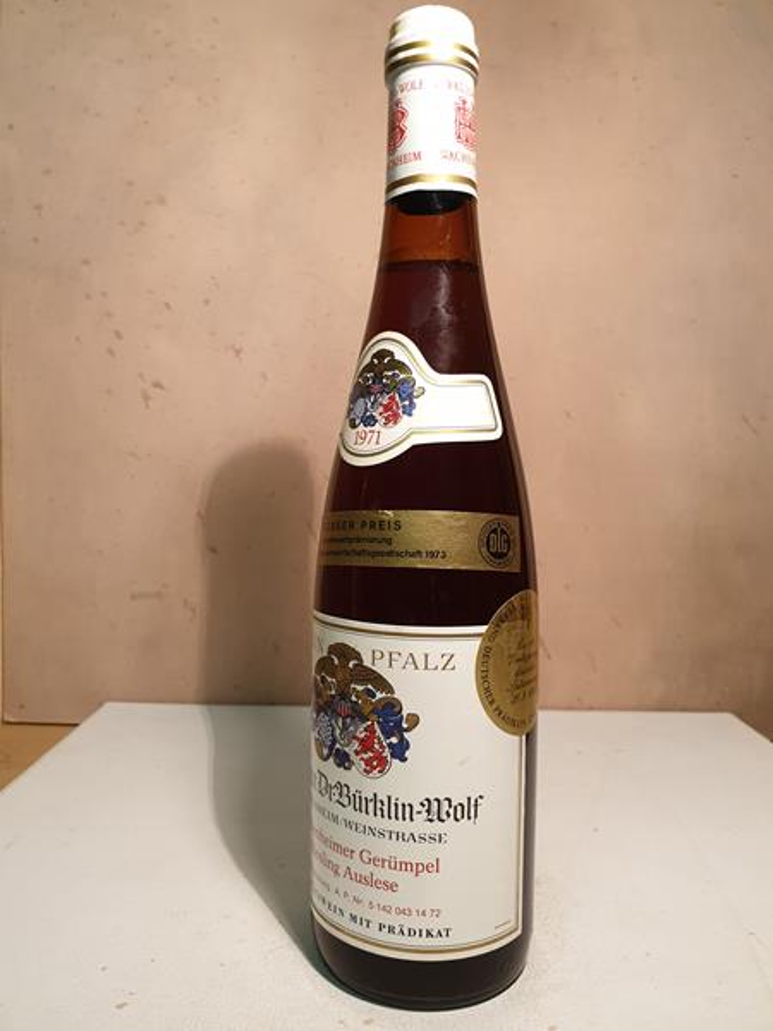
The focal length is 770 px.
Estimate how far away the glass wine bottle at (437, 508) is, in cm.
26.8
